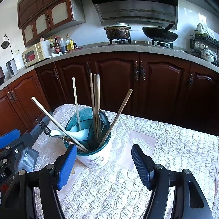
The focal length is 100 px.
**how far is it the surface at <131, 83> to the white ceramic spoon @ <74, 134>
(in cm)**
~67.1 centimetres

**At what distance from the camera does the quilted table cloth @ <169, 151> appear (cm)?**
~27.7 centimetres

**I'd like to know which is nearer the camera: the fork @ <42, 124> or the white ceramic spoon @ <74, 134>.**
The fork

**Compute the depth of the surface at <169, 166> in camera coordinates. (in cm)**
~24.5 centimetres

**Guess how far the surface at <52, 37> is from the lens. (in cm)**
~118.4 centimetres

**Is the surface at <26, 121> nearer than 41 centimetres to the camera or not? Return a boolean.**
False

